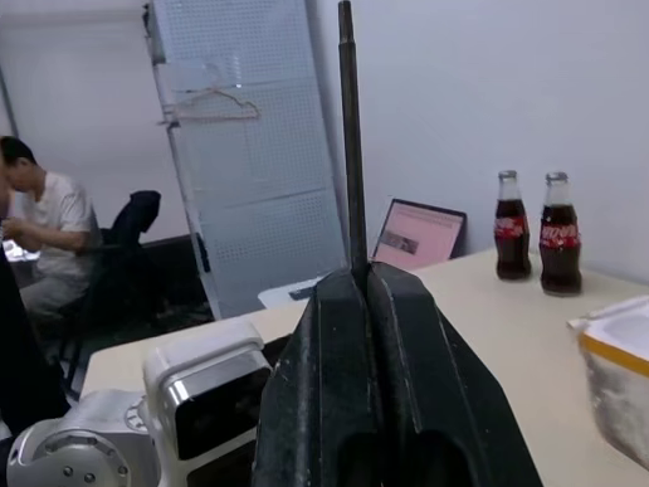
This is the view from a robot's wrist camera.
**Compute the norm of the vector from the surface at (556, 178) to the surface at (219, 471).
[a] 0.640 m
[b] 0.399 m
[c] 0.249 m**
a

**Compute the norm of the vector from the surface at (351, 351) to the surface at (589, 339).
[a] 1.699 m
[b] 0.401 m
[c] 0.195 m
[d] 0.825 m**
b

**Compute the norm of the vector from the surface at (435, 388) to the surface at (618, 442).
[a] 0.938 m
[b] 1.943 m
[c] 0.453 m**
c

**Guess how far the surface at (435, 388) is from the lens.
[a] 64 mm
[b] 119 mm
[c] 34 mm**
a

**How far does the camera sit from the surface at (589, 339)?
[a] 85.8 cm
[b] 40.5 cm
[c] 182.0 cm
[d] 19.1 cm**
b

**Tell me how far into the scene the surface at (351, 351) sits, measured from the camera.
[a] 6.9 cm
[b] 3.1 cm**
a

